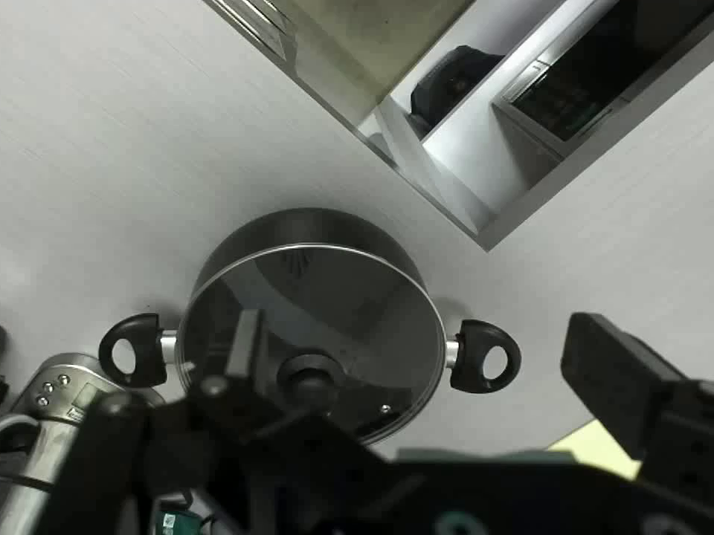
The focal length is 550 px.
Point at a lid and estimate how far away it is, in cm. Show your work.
Pixel: (351, 359)
Opposite edges: (196, 294), (441, 371)
Size in the image = sqrt((441 - 196)^2 + (371 - 294)^2) = 257 px
True size ≈ 23.4 cm
Distance from the camera = focal length * true size / size in the image = 550 * 23.4 / 257 = 50.1 cm
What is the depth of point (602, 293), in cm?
59.8
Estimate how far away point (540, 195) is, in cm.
56.6
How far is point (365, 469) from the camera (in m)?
0.086
